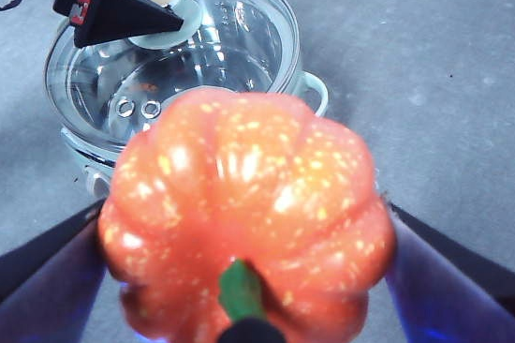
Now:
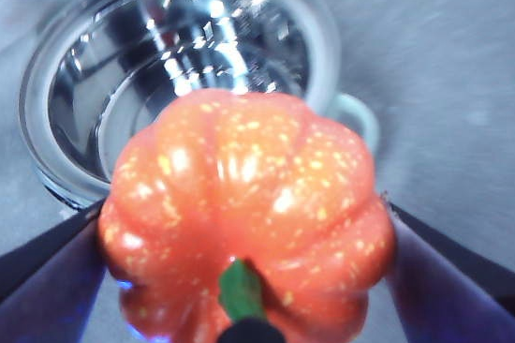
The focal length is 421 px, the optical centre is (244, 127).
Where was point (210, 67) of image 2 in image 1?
[200, 65]
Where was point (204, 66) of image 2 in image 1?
[195, 64]
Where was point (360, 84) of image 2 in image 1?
[324, 77]
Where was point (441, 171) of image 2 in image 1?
[388, 141]
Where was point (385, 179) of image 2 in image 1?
hidden
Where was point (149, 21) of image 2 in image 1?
hidden
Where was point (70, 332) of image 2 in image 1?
on the gripper
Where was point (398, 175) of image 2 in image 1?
hidden
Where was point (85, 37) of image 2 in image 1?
hidden
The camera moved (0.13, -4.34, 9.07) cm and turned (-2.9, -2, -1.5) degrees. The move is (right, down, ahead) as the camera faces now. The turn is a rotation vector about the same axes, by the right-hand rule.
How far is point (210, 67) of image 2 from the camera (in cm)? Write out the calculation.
Same point in image 1: (200, 65)
Lens distortion: small
With the camera's turn undone = (200, 65) rotated by (2.9, 2, 1.5) degrees = (216, 42)
Disparity in y = 42 − 67 = -25 px
Pixels from centre = 42 − 127 = -85 px
Depth = (focal length × move down − pixels from centre × move ahead) ÷ disparity = (421 × (-4.34) − (-85) × 9.07) ÷ (-25) = (-1827.14 − (-770.95)) ÷ (-25) = -1056.19 ÷ (-25) = 42.2 cm
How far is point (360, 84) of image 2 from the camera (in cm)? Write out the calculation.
Same point in image 1: (324, 77)
Lens distortion: small
With the camera's turn undone = (324, 77) rotated by (2.9, 2, 1.5) degrees = (342, 57)
Disparity in y = 57 − 84 = -27 px
Pixels from centre = 57 − 127 = -70 px
Depth = (focal length × move down − pixels from centre × move ahead) ÷ disparity = (421 × (-4.34) − (-70) × 9.07) ÷ (-27) = (-1827.14 − (-634.9)) ÷ (-27) = -1192.24 ÷ (-27) = 44.2 cm
